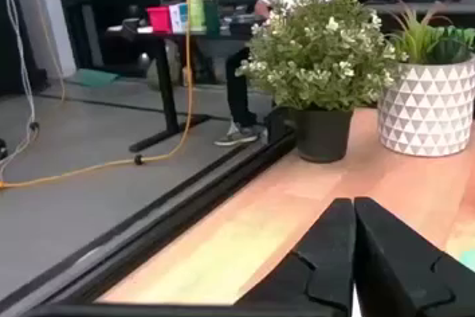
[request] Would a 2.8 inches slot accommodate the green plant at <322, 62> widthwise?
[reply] No
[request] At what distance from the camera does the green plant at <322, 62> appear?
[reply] 18.8 inches.
